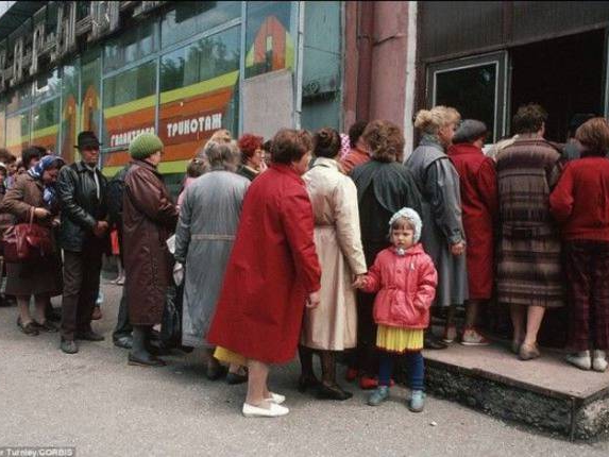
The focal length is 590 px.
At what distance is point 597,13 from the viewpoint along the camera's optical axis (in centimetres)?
588

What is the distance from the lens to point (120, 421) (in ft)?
11.8

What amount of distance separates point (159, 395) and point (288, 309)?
1.18 m

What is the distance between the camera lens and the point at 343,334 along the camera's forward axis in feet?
12.9

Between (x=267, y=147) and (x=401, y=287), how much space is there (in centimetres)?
238

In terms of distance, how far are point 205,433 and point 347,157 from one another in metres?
2.32

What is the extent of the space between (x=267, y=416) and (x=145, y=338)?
1552mm

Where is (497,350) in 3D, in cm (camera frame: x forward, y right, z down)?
(449, 148, 93)

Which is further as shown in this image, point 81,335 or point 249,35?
point 249,35

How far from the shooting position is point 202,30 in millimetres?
9129

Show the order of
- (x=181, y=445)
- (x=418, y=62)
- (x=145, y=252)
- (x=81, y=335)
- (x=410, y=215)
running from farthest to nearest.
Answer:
(x=418, y=62) → (x=81, y=335) → (x=145, y=252) → (x=410, y=215) → (x=181, y=445)

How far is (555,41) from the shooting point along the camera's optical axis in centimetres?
631

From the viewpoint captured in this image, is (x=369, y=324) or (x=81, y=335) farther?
(x=81, y=335)

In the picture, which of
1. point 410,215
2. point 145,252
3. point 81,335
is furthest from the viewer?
point 81,335

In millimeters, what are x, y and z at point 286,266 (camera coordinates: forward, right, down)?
(3607, -111, 231)

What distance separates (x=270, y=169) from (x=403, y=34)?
473 centimetres

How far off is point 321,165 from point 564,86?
590cm

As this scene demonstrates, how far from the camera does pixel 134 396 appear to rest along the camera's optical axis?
4030 millimetres

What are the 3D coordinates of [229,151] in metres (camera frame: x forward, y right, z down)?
(4.36, -0.56, -0.57)

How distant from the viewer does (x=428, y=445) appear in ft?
11.4

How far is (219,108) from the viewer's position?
344 inches

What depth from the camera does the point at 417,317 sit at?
380 cm

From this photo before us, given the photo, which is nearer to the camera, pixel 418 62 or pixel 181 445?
pixel 181 445
